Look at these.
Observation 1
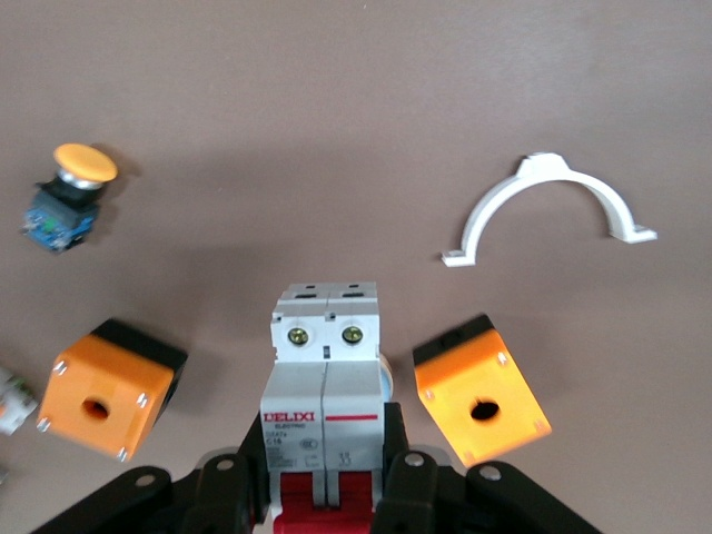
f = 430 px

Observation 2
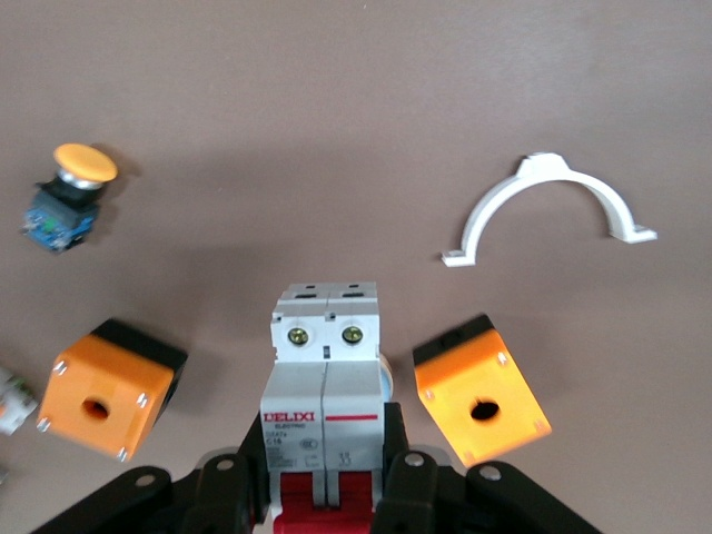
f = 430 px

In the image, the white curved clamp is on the right.
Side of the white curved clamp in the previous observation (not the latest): right.
